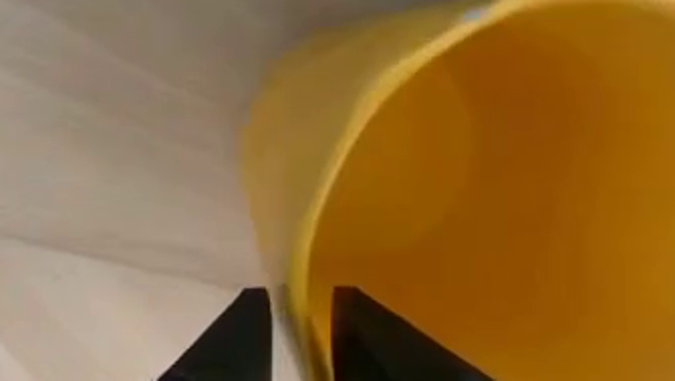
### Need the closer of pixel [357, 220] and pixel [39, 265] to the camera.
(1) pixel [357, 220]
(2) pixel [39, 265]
1

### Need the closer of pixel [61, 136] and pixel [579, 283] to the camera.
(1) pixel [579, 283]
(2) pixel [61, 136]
1

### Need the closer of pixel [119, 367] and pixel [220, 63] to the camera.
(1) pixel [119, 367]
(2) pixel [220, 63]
2

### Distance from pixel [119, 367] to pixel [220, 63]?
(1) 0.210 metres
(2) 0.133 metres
2

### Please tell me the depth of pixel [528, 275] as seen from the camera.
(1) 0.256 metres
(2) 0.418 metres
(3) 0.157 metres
3

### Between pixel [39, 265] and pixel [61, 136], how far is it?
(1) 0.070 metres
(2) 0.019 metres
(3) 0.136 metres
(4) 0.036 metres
1

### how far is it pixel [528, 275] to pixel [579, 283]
0.013 metres.

